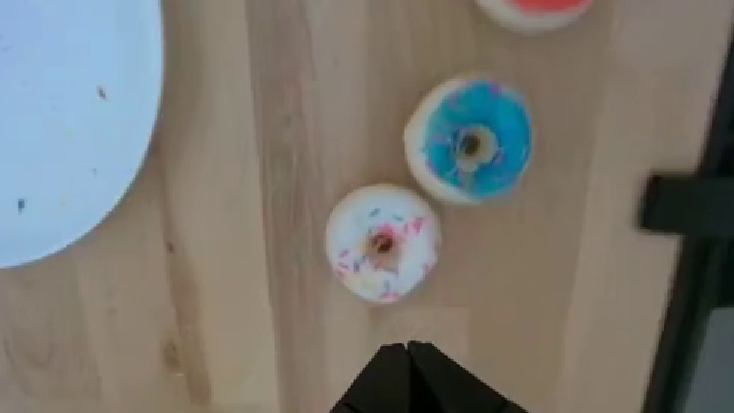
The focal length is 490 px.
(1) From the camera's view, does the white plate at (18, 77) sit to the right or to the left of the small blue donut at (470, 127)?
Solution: left
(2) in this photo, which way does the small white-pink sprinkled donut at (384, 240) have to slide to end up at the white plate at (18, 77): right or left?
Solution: left
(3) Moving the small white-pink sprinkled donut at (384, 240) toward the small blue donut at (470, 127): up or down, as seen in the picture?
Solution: up
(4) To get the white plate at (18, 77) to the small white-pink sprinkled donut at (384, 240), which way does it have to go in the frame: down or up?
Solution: down
